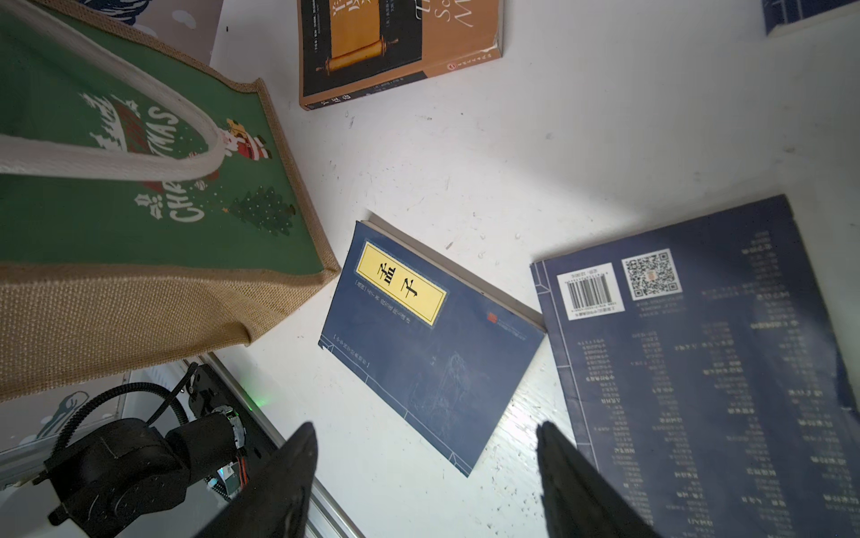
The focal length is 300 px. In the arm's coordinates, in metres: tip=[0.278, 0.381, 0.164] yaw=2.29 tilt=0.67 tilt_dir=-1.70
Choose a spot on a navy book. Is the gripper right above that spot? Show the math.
Navy book: at (712, 408)
Where the gripper would land: (518, 345)
Error right in the picture ≈ 0.108 m
Error up in the picture ≈ -0.021 m
Picture right, in the arm's axes = (cos(yaw), sin(yaw)) = (cos(2.29), sin(2.29)) = (-0.659, 0.752)
Picture up, in the arm's axes = (-sin(yaw), cos(yaw)) = (-0.752, -0.659)
Move = error right × picture right + error up × picture up = 0.108 × (-0.659, 0.752) + (-0.021) × (-0.752, -0.659) = (-0.055, 0.095) m
Target = tip + move = (0.278, 0.381) + (-0.055, 0.095) = (0.223, 0.476) m
Length of the move = √((-0.055)² + 0.095²) = 0.110 m
Lined up (within 0.02 m)? 0.110 ≥ 0.02, so no
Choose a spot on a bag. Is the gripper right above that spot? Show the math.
Bag: at (153, 267)
Where the gripper would land: (518, 345)
Error right in the picture ≈ -0.198 m
Error up in the picture ≈ 0.050 m
Picture right, in the arm's axes = (cos(yaw), sin(yaw)) = (cos(2.29), sin(2.29)) = (-0.659, 0.752)
Picture up, in the arm's axes = (-sin(yaw), cos(yaw)) = (-0.752, -0.659)
Move = error right × picture right + error up × picture up = -0.198 × (-0.659, 0.752) + 0.050 × (-0.752, -0.659) = (0.093, -0.182) m
Target = tip + move = (0.278, 0.381) + (0.093, -0.182) = (0.371, 0.199) m
Length of the move = √(0.093² + (-0.182)²) = 0.204 m
Lined up (within 0.02 m)? 0.204 ≥ 0.02, so no
